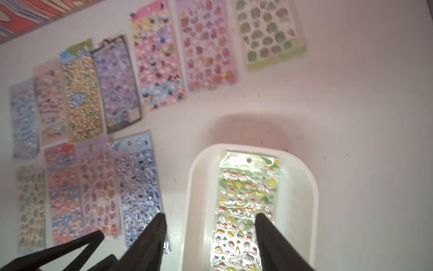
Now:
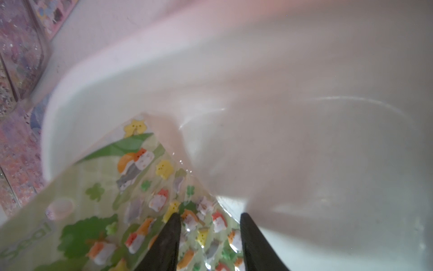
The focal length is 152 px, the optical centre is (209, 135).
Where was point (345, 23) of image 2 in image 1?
[262, 144]
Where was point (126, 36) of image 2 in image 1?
[193, 126]
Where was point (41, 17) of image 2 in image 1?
[147, 104]
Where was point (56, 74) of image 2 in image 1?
[144, 129]
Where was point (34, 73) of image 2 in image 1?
[128, 124]
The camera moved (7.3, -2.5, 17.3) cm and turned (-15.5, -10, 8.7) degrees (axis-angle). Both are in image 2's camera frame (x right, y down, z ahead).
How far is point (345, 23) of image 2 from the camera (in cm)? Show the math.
Match in image 1: (262, 144)
Lens distortion: small, but non-square pixels can throw off triangulation
Depth ≈ 6.8 cm
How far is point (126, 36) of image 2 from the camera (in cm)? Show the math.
Match in image 1: (193, 126)
Lens distortion: small, but non-square pixels can throw off triangulation
Depth ≈ 11.4 cm
